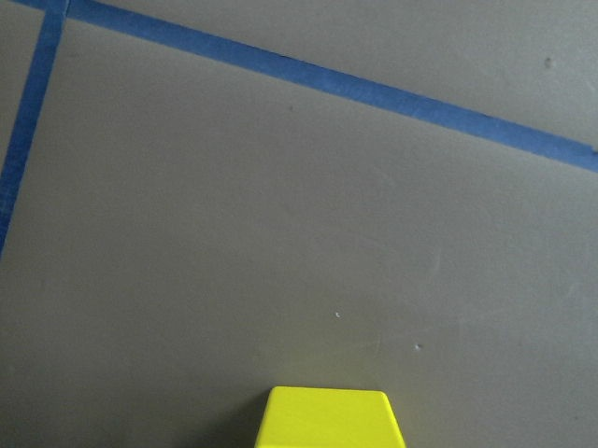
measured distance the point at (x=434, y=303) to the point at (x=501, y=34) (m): 0.116
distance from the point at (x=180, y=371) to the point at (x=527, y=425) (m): 0.150
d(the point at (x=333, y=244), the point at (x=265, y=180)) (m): 0.039
